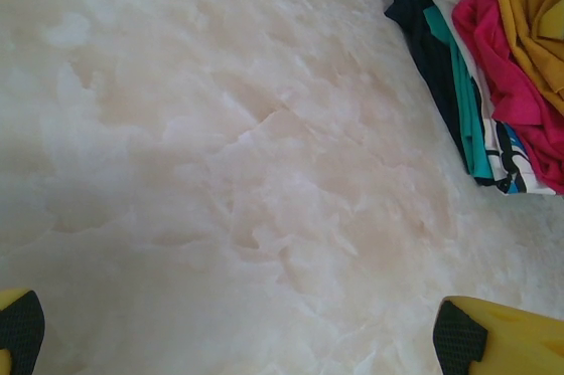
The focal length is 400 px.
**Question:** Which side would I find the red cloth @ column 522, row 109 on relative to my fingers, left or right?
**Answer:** Hmm, right.

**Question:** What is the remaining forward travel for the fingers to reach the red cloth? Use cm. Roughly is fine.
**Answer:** Looks like 25 centimeters.

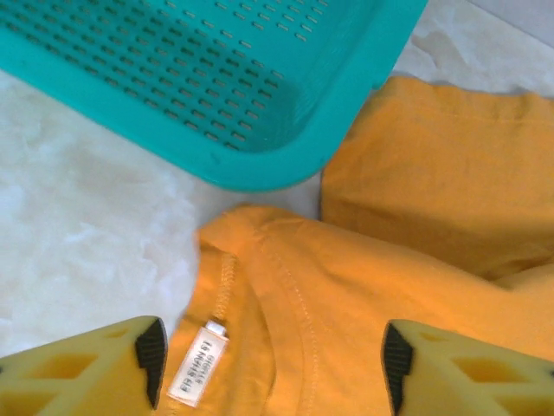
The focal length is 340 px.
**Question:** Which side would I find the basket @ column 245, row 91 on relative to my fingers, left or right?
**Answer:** Hmm, left.

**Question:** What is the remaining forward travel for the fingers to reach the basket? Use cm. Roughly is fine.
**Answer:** Looks like 17 centimeters.

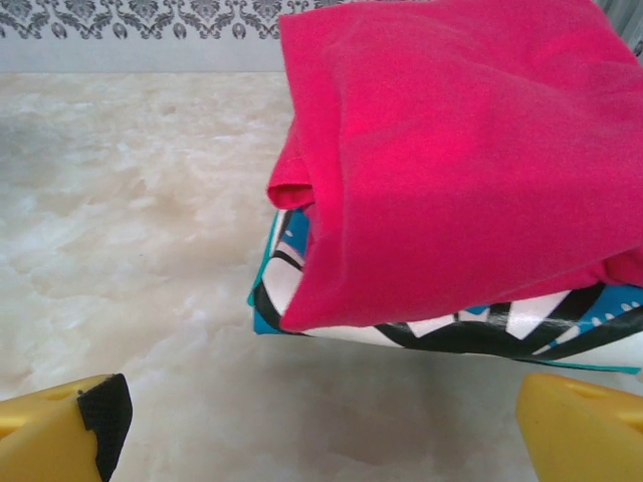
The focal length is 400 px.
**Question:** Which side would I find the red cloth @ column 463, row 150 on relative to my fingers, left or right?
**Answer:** Hmm, right.

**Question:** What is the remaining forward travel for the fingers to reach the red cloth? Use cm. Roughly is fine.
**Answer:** Looks like 7 centimeters.

